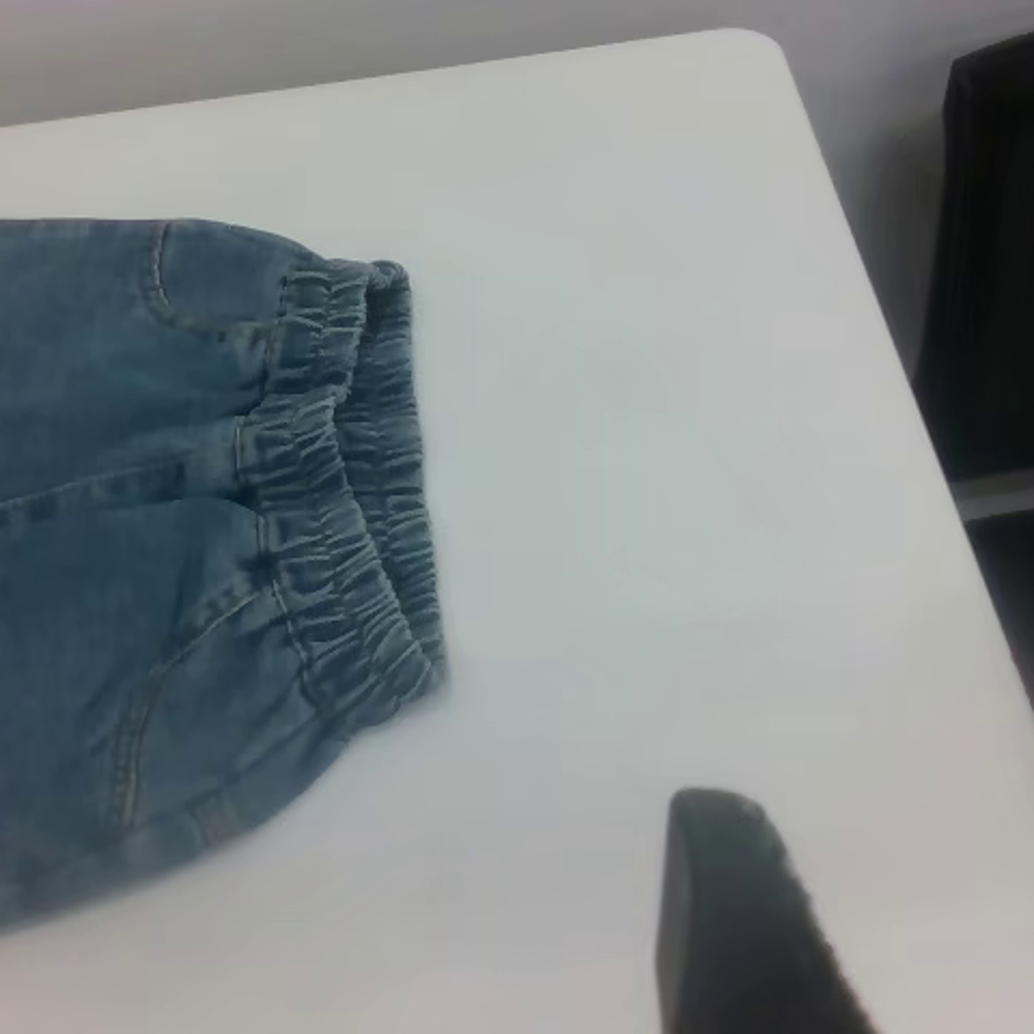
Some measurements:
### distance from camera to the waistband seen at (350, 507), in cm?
About 53.3 centimetres.

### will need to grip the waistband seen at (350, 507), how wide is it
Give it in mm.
About 68 millimetres.

